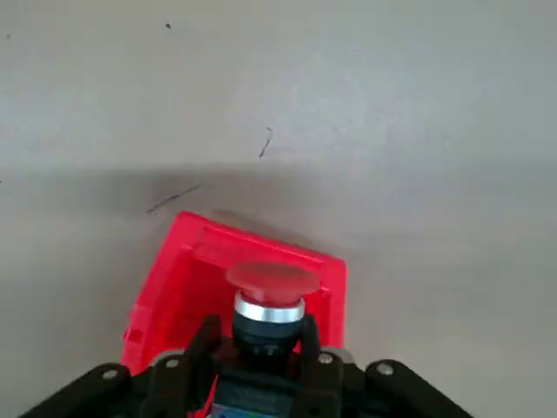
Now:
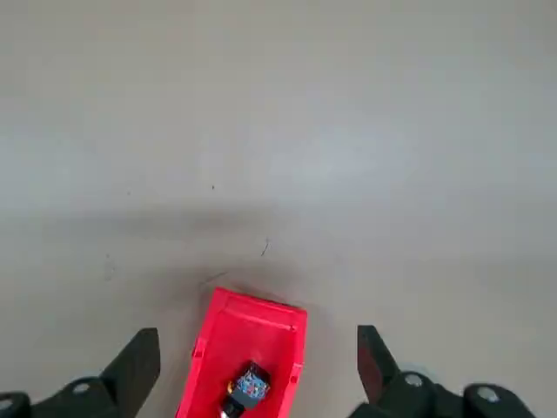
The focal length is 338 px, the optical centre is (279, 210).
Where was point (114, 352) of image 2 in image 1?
[12, 321]
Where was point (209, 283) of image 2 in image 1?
[169, 207]
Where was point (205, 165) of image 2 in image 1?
out of view
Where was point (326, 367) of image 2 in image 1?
[370, 352]
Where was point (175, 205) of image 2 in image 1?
[102, 60]
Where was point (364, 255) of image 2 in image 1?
[450, 163]
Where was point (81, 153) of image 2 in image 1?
out of view
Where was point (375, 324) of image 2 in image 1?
[458, 284]
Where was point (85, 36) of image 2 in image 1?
out of view
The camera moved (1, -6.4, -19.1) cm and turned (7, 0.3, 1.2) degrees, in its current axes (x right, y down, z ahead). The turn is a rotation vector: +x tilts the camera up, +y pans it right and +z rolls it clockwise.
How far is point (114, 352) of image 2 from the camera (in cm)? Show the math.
Same point in image 1: (12, 321)
Lens distortion: small
Without the rotation = (12, 321) rotated by (-7, -0.3, -1.2) degrees = (-2, 376)
Parallax in x = -2 - 114 = -116 px
Pixels from centre = -2 - 279 = -281 px
Depth = (focal length × move right - pixels from centre × move ahead) / parallax = (338 × 1 - (-281) × (-19.1)) / (-116) = (338 - 5367.1) / (-116) = -5029.1 / (-116) = 43.4 cm
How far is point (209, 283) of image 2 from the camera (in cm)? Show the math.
Same point in image 1: (169, 207)
Lens distortion: small
Without the rotation = (169, 207) rotated by (-7, -0.3, -1.2) degrees = (167, 251)
Parallax in x = 167 - 209 = -42 px
Pixels from centre = 167 - 279 = -112 px
Depth = (focal length × move right - pixels from centre × move ahead) / parallax = (338 × 1 - (-112) × (-19.1)) / (-42) = (338 - 2139.2) / (-42) = -1801.2 / (-42) = 42.9 cm
